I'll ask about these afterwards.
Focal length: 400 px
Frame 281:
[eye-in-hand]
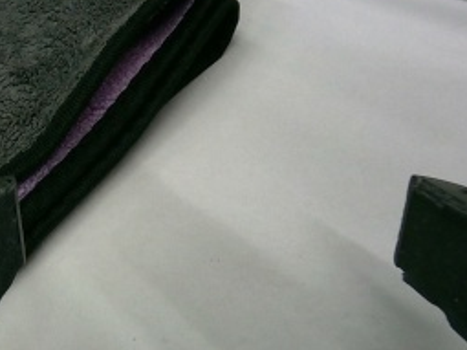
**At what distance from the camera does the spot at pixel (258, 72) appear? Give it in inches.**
6.5

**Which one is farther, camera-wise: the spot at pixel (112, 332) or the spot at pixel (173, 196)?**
spot at pixel (173, 196)

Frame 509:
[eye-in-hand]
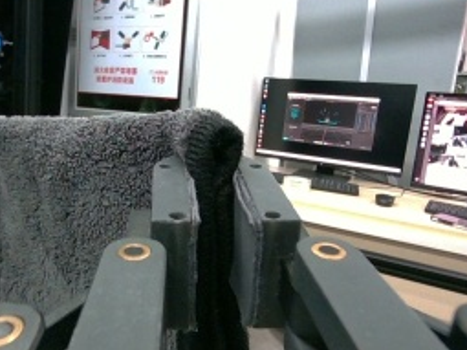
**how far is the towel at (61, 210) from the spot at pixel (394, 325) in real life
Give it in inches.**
4.4

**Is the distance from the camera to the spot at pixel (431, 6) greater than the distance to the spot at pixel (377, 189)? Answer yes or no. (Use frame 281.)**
Yes

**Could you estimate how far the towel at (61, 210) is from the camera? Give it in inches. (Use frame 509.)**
5.2

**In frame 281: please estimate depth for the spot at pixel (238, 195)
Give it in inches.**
5.4

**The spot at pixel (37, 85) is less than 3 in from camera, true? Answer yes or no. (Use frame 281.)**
No

